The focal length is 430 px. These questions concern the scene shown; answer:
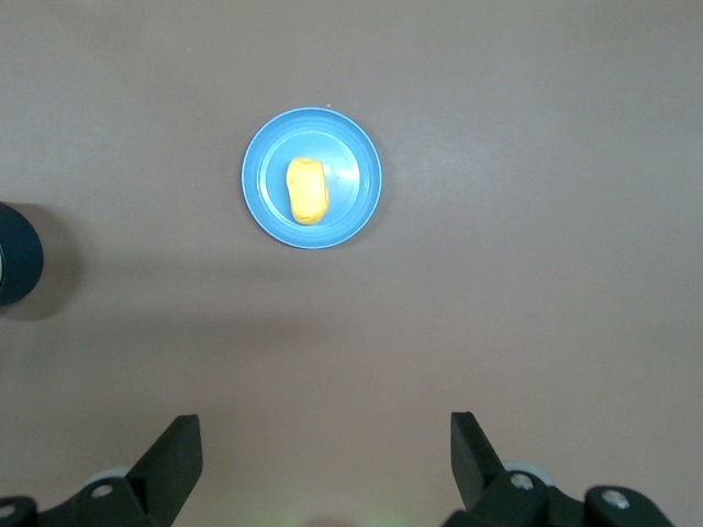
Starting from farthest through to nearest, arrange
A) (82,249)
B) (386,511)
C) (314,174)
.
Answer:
(386,511) > (82,249) > (314,174)

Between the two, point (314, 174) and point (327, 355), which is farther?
point (327, 355)

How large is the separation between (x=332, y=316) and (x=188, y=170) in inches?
11.92

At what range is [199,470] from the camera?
14.8 cm

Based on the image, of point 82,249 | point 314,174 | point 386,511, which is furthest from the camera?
point 386,511

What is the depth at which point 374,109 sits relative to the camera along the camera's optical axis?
61.1 centimetres

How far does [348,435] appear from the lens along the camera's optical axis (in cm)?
68.4

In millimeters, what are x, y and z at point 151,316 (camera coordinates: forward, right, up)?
(647, -310, -79)

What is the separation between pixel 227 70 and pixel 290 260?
28.4 cm

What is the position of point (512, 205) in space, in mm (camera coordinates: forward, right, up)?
(637, 238, 89)

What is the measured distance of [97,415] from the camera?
667 mm

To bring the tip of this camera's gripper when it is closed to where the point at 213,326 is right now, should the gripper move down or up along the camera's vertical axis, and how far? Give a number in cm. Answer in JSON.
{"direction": "down", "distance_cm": 3.5}

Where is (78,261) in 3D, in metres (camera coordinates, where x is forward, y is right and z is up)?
(0.632, -0.413, 0.005)

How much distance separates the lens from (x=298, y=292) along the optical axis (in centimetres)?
64.8

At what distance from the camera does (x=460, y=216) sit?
2.092 ft

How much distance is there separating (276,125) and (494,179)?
1.073ft

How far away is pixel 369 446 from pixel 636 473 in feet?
1.489

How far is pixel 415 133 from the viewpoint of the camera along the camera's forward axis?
0.618 metres

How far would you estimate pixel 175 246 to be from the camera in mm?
632

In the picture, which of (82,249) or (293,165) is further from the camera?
(82,249)

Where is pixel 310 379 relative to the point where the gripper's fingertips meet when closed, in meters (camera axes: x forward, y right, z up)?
(0.504, -0.058, -0.120)

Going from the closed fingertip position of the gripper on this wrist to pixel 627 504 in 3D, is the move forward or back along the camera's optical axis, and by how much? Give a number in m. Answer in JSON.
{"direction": "back", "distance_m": 0.072}

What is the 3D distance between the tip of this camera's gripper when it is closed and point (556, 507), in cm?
8.7

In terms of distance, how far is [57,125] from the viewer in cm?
60.3

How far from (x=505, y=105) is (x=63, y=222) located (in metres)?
0.672

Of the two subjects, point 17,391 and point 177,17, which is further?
point 17,391

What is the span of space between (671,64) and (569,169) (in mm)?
206
